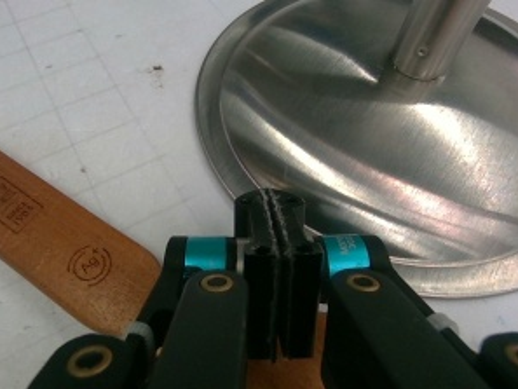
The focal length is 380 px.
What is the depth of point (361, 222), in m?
0.112
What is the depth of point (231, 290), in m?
0.065
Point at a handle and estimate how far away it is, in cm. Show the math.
Position in the image: (95, 271)
Edges: (4, 260), (55, 189)
Span in pixels = √((55 − 4)² + (260 − 189)²) = 87 px
Real span ≈ 2.4 cm
Distance from the camera = focal length × real span ÷ span in pixels = 380 × 2.4 ÷ 87 = 10.5 cm
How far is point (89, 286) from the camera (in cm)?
9.9
